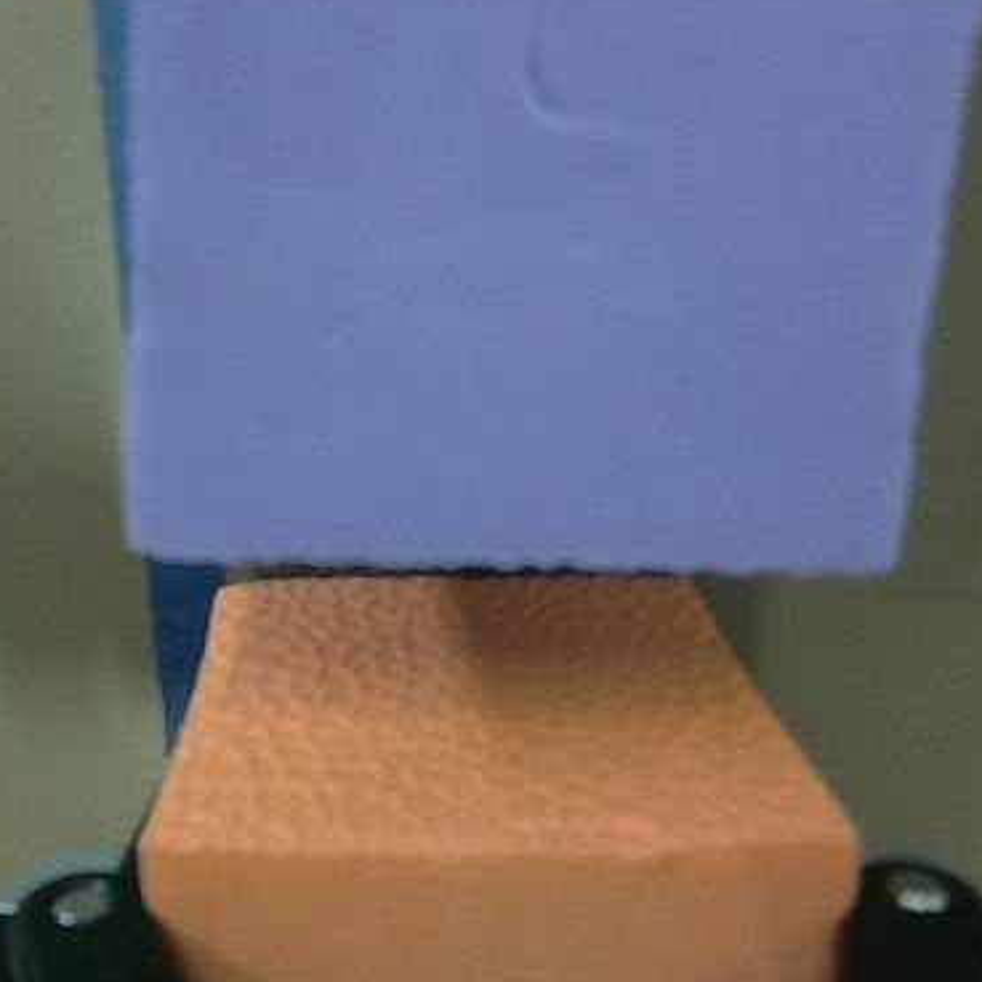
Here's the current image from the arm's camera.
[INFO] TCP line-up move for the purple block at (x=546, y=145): Right: 0.1 inches and up: 3.0 inches.
